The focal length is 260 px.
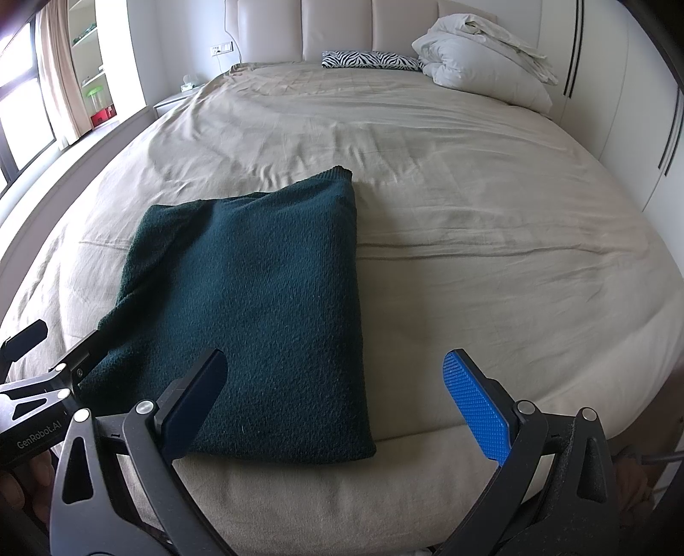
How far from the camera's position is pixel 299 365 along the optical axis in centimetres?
17.9

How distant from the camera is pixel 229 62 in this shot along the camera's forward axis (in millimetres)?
1262

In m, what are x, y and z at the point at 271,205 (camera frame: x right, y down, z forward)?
(-0.072, -0.080, 0.285)

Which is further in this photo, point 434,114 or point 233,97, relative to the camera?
point 233,97

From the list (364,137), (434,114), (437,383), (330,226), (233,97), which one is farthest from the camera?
(233,97)

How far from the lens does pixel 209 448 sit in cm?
14.2

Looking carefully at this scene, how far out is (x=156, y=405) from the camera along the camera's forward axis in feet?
0.20

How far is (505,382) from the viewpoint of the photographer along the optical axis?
0.18 m

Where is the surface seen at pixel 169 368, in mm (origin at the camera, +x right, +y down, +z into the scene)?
(-138, 75, 182)

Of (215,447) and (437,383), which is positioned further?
(437,383)

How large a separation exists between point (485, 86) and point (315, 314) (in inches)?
41.67

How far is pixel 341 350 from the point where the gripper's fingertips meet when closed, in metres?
0.06

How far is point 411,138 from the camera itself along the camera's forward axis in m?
0.44

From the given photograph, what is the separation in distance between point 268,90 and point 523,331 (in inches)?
38.15

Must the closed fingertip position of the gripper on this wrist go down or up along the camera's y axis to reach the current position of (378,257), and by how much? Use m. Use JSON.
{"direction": "up", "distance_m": 0.057}

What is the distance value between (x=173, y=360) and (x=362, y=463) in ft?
0.56

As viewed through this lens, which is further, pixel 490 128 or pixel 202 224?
pixel 490 128

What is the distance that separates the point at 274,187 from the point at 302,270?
0.17m

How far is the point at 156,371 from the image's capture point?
0.589 feet

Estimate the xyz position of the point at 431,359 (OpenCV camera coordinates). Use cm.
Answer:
(7.6, 6.5, 19.7)

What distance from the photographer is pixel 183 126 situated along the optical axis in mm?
553

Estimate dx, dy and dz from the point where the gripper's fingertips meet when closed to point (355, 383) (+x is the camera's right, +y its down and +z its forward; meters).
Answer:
(0.012, 0.035, 0.042)

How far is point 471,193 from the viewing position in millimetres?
332

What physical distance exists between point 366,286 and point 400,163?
0.24 m

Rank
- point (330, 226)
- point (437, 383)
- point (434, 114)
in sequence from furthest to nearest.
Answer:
1. point (434, 114)
2. point (330, 226)
3. point (437, 383)

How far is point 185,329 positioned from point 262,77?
1.20 metres

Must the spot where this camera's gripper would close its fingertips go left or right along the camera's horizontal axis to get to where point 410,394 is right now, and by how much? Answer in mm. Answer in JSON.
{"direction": "right", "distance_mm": 55}
